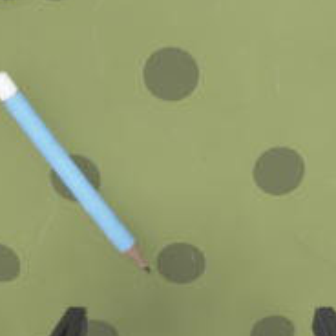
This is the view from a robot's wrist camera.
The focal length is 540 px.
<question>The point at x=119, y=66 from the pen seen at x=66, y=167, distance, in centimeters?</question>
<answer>4.0 centimeters.</answer>
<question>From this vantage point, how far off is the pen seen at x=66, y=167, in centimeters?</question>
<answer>19.0 centimeters.</answer>
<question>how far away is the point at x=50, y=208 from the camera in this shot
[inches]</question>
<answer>8.0 inches.</answer>
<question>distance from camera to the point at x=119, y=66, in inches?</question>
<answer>7.2 inches.</answer>
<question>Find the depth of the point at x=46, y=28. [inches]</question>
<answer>7.0 inches.</answer>
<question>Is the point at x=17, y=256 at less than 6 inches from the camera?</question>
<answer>No.</answer>
